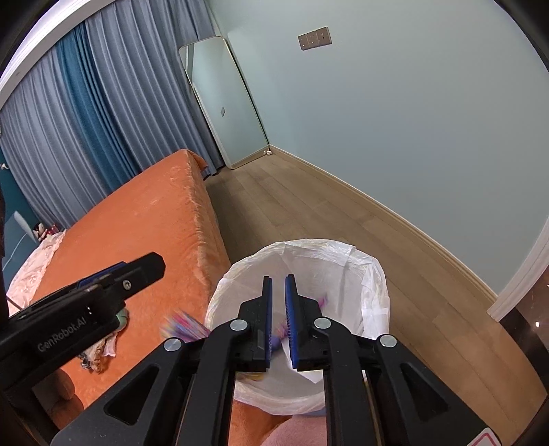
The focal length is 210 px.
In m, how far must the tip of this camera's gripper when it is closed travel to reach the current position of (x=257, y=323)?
0.047

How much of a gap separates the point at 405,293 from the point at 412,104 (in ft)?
2.355

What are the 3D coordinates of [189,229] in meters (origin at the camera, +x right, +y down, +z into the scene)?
(-0.239, -0.004, 0.556)

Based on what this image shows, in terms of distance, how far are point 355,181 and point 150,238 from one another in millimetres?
1057

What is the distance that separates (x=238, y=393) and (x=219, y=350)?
18.6 centimetres

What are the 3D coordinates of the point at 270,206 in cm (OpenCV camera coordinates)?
(-3.4, -15.7, 139.1)

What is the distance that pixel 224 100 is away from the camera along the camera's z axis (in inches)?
70.16

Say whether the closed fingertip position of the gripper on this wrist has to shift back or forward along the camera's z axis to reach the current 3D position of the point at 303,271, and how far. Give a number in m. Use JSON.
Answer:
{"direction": "forward", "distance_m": 0.247}

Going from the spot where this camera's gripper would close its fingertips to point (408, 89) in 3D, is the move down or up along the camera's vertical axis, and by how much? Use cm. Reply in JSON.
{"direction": "up", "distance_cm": 52.7}

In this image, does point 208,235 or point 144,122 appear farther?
point 144,122

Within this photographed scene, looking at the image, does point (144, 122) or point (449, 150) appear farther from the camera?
point (144, 122)

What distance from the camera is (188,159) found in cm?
120.8

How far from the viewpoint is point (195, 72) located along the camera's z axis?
153.1 centimetres

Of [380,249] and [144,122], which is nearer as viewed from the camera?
[380,249]

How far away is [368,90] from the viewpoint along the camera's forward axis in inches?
26.84

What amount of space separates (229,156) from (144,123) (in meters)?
0.960

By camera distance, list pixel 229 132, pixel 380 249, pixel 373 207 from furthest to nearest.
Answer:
pixel 229 132
pixel 373 207
pixel 380 249

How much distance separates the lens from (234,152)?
2.084 m

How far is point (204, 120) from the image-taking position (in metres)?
1.802

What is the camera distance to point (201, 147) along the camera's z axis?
74.05 inches

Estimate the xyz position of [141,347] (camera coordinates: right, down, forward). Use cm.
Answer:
(-24.9, 21.7, 29.3)

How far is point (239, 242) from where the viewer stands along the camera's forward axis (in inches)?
47.82

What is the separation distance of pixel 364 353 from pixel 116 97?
2.302 meters

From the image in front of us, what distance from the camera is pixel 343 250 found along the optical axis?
1.010 ft

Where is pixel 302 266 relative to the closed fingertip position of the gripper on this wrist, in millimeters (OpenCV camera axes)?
(46, 27, 240)

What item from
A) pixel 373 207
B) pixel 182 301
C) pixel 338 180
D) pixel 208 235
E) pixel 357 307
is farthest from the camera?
pixel 338 180

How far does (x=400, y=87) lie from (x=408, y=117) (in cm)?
11.7
